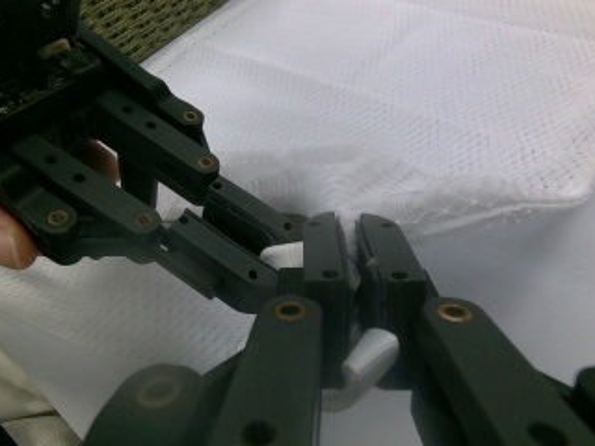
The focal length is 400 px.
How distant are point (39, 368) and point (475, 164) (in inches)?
10.84

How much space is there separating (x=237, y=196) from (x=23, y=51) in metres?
0.092

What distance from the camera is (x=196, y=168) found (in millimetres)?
150

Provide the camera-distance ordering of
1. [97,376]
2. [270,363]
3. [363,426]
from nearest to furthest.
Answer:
[270,363] < [363,426] < [97,376]

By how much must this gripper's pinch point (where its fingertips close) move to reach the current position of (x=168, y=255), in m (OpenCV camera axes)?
(-0.057, 0.003, 0.028)

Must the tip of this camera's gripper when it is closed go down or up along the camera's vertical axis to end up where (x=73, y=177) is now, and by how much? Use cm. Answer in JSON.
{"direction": "up", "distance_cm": 2.4}

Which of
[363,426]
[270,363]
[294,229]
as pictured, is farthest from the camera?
[363,426]

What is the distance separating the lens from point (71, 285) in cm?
24.8

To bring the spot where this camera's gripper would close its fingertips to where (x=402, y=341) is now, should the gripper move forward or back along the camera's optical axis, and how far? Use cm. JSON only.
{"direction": "back", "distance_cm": 3.2}

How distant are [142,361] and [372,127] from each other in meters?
0.207

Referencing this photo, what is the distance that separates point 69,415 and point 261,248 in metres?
0.140

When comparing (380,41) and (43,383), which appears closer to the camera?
(43,383)

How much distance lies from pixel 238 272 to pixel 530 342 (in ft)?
0.460

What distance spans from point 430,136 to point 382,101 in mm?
52

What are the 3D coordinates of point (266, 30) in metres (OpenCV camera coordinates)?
(-0.030, -0.190, 0.397)

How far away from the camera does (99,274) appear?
0.249m

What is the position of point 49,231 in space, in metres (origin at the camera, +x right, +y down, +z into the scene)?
(-0.079, 0.003, 0.130)

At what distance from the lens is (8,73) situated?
145 millimetres

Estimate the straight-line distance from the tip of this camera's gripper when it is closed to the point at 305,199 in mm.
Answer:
43

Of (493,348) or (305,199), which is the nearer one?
(493,348)

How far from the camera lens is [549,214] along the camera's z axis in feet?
0.710

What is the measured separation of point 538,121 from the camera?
0.848 ft

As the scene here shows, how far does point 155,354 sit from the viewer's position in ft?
0.686

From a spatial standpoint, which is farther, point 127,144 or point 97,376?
point 97,376

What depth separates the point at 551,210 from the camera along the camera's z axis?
0.216m

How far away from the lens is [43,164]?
13.7cm

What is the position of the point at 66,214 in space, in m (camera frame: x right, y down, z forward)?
(-0.076, -0.003, 0.134)
